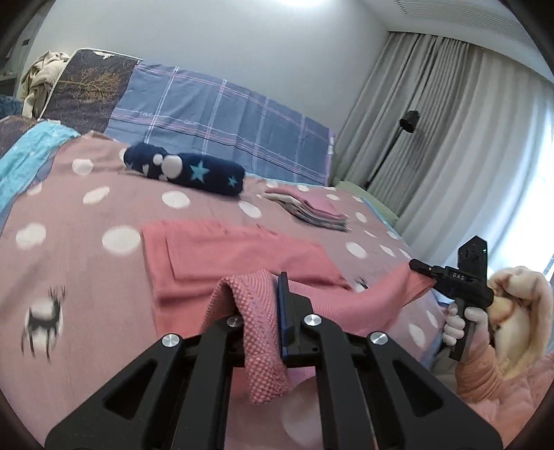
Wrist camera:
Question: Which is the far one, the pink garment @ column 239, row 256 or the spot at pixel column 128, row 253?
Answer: the pink garment @ column 239, row 256

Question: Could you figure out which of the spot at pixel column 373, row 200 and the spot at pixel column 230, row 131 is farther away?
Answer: the spot at pixel column 373, row 200

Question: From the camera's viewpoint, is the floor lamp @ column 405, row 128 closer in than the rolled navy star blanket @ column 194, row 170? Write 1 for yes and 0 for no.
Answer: 0

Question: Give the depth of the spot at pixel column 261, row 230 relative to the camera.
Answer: around 48.7cm

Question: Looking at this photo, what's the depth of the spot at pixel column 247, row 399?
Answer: around 16.5cm

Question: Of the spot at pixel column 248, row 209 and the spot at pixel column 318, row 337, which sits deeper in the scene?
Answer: the spot at pixel column 248, row 209

